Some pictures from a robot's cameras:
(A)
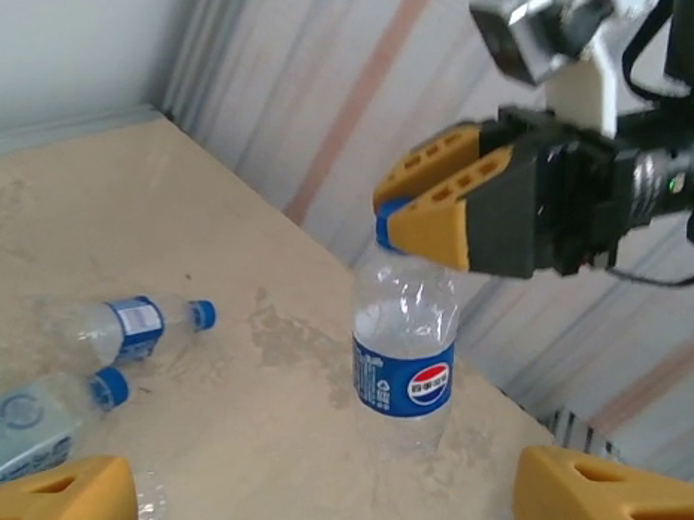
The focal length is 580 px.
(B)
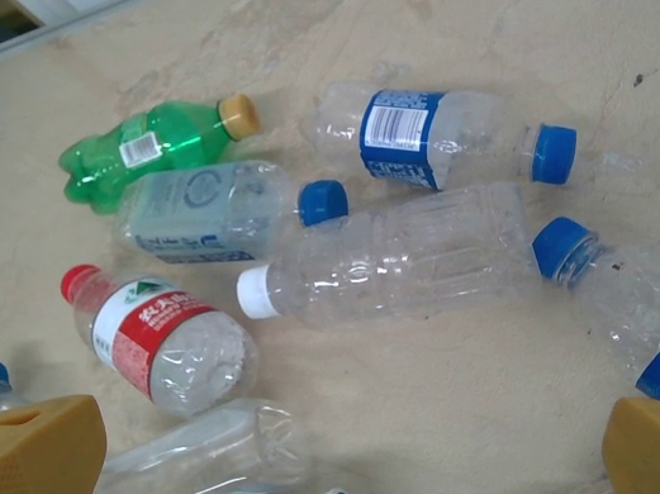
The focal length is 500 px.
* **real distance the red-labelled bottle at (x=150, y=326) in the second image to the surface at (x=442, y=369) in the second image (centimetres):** 16.1
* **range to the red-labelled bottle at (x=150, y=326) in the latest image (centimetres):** 27.7
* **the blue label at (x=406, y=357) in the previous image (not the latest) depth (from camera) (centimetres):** 30.2
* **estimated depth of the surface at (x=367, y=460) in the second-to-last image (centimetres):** 57.7
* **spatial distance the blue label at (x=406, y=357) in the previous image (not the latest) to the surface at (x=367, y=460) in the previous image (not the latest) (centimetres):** 31.4
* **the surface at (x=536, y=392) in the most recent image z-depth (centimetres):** 24.5
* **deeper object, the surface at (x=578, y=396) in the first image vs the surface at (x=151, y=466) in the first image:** surface at (x=578, y=396) in the first image
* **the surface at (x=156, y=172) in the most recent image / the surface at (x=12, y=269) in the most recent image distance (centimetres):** 21.8
